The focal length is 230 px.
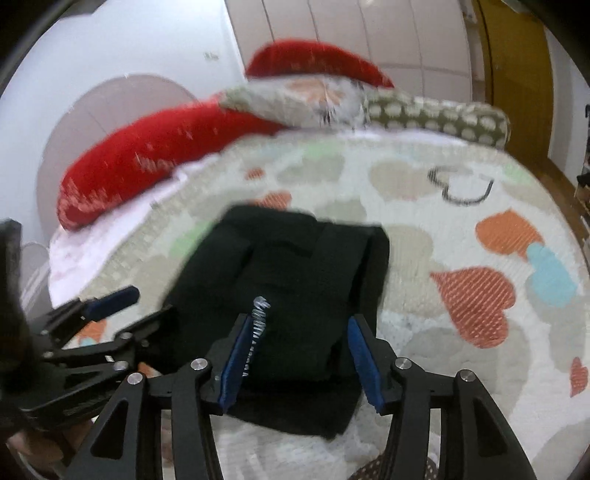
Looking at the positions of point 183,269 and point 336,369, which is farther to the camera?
point 183,269

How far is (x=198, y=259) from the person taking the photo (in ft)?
0.662

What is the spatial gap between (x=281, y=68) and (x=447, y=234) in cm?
70.9

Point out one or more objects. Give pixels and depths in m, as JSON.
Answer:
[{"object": "pants", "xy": [295, 273], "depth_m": 0.169}]

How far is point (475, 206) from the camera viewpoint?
0.233 metres

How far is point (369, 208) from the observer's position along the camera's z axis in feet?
0.910

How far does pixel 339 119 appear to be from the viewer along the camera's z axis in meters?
0.527

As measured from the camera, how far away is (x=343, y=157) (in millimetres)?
391

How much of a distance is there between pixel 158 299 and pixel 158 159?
535mm

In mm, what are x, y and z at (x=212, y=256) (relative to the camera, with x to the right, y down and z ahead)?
(-77, -5, 199)

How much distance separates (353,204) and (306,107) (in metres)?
0.414

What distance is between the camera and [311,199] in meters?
0.319

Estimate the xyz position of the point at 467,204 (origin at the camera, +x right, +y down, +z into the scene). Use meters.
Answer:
(0.235, -0.080, 0.241)

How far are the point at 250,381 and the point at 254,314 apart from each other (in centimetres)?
5.0

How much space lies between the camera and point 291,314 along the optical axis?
15.5 centimetres

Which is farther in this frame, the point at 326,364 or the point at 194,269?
the point at 194,269

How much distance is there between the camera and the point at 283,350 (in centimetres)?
13.9

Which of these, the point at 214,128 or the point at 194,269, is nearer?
the point at 194,269
